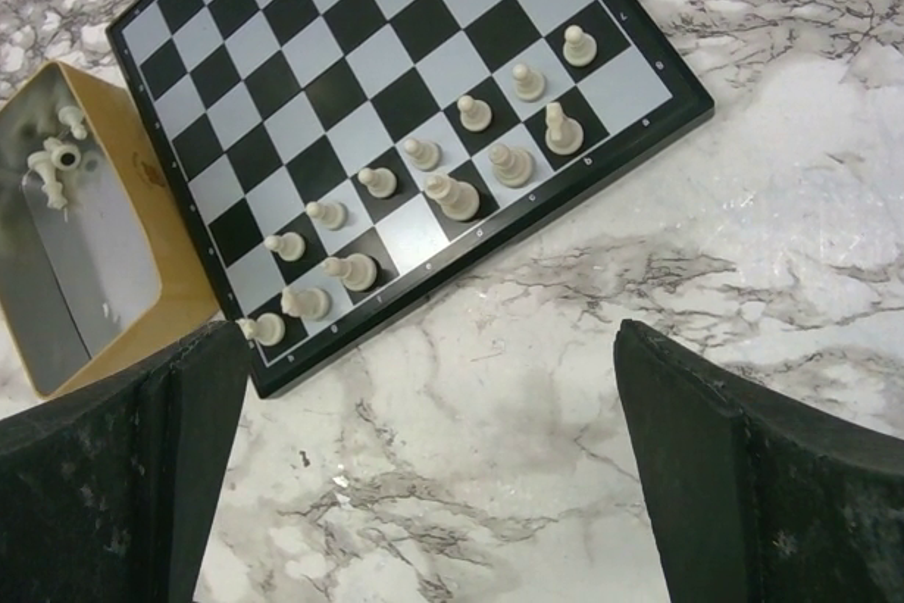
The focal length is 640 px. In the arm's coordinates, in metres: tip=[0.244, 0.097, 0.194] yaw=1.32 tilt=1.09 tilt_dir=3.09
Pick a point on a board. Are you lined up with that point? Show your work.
Board: at (412, 30)
Where the gripper would land, going straight down: (573, 351)
Offset right in the picture ≈ -0.075 m
Offset up in the picture ≈ 0.174 m
Picture right, in the arm's axes = (cos(yaw), sin(yaw)) = (cos(1.32), sin(1.32)) = (0.248, 0.969)
Picture up, in the arm's axes = (-sin(yaw), cos(yaw)) = (-0.969, 0.248)
Move = offset right · picture right + offset up · picture up = -0.075 · (0.248, 0.969) + 0.174 · (-0.969, 0.248) = (-0.187, -0.030) m
Target = tip + move = (0.244, 0.097) + (-0.187, -0.030) = (0.057, 0.067) m
Length of the move = √((-0.187)² + (-0.030)²) = 0.189 m
Lined up (within 0.02 m)? 0.189 ≥ 0.02, so no
